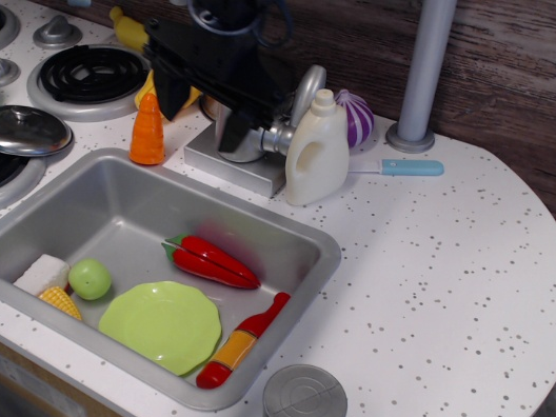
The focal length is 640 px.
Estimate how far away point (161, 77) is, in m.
0.42
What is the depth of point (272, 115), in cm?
41.4
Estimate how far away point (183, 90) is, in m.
0.46
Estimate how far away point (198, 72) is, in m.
0.40
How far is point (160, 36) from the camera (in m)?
0.41
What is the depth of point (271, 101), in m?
0.40
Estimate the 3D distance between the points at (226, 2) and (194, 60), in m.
0.06
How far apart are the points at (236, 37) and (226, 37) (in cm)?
0.6
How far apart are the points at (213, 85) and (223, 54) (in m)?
0.04
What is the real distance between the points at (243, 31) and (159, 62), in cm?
7.8
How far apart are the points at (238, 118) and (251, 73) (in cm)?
2.9
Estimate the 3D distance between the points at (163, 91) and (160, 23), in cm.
4.4
